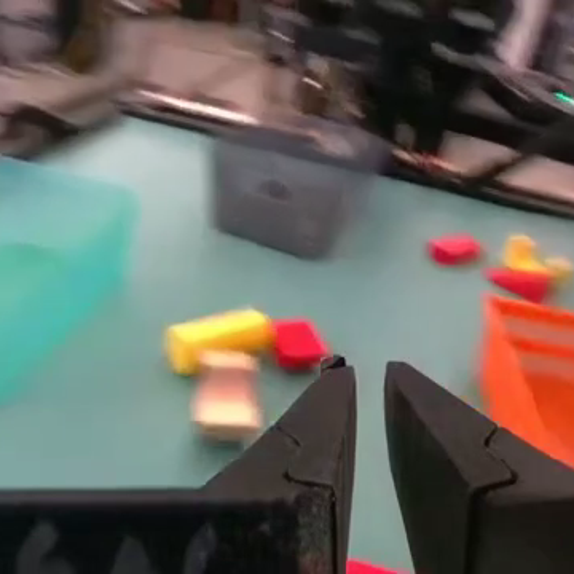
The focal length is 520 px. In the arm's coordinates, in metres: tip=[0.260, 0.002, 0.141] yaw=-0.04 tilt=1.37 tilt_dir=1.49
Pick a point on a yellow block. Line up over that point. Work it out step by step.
Yellow block: at (236, 329)
Going straight down, the gripper lands: below the image
Error right in the image ≈ -0.042 m
Error up in the image ≈ 0.175 m
Image right, in the arm's axes = (cos(yaw), sin(yaw)) = (cos(-0.04), sin(-0.04)) = (0.999, -0.040)
Image up, in the arm's axes = (-sin(yaw), cos(yaw)) = (0.040, 0.999)
Move = error right * image right + error up * image up = -0.042 * (0.999, -0.040) + 0.175 * (0.040, 0.999) = (-0.035, 0.177) m
Goal = tip + move = (0.260, 0.002) + (-0.035, 0.177) = (0.225, 0.179) m
Distance to move = sqrt((-0.035)^2 + 0.177^2) = 0.180 m
Already lined up (within 0.02 m)? 0.180 >= 0.02, so no
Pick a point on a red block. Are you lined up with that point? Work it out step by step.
Red block: at (300, 349)
Going straight down, the gripper lands: below the image
Error right in the image ≈ -0.002 m
Error up in the image ≈ 0.168 m
Image right, in the arm's axes = (cos(yaw), sin(yaw)) = (cos(-0.04), sin(-0.04)) = (0.999, -0.040)
Image up, in the arm's axes = (-sin(yaw), cos(yaw)) = (0.040, 0.999)
Move = error right * image right + error up * image up = -0.002 * (0.999, -0.040) + 0.168 * (0.040, 0.999) = (0.005, 0.168) m
Goal = tip + move = (0.260, 0.002) + (0.005, 0.168) = (0.265, 0.170) m
Distance to move = sqrt(0.005^2 + 0.168^2) = 0.168 m
Lined up (within 0.02 m)? 0.168 >= 0.02, so no
